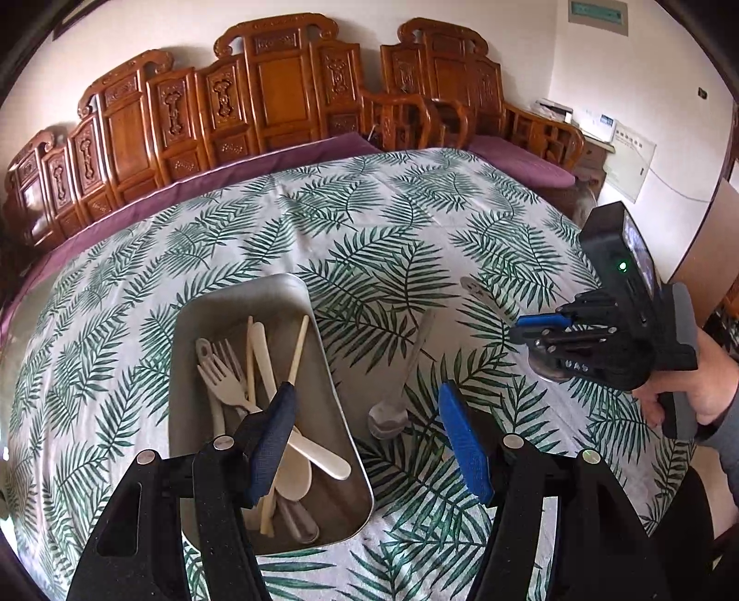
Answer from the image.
### Find out if the surface at (449, 463) is farther than 0.5 m from the camera
(yes/no)
no

### distance from camera to the surface at (208, 325) (m)?
The surface at (208, 325) sits about 0.233 m away.

### Point to a metal tray, then give the depth in m. Answer "n/a" if you can't see it.
(346, 509), 0.162 m

### Any plain metal spoon in view? (yes/no)
yes

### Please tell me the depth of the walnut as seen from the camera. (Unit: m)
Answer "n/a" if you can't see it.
n/a

### Which of the surface at (466, 456) or the carved wooden bench seen at (277, 93) is the shorter distance from the camera? Answer "n/a" if you can't see it.
The surface at (466, 456) is nearer.

